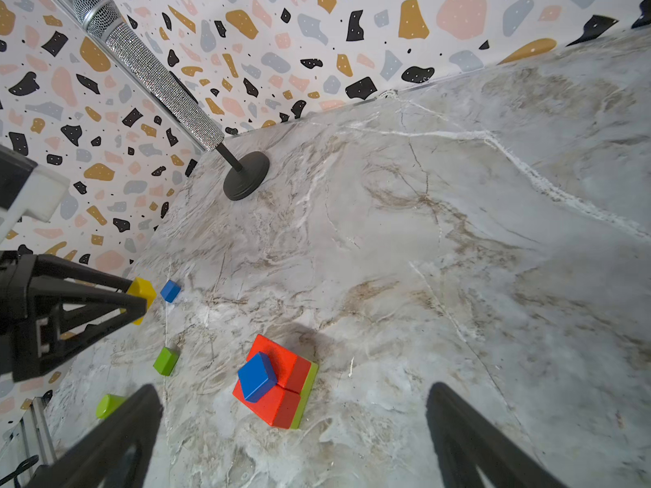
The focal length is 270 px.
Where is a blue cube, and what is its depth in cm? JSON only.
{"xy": [258, 377], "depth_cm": 25.4}
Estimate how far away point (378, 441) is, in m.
0.231
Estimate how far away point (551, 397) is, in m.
0.189
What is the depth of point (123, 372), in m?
0.481
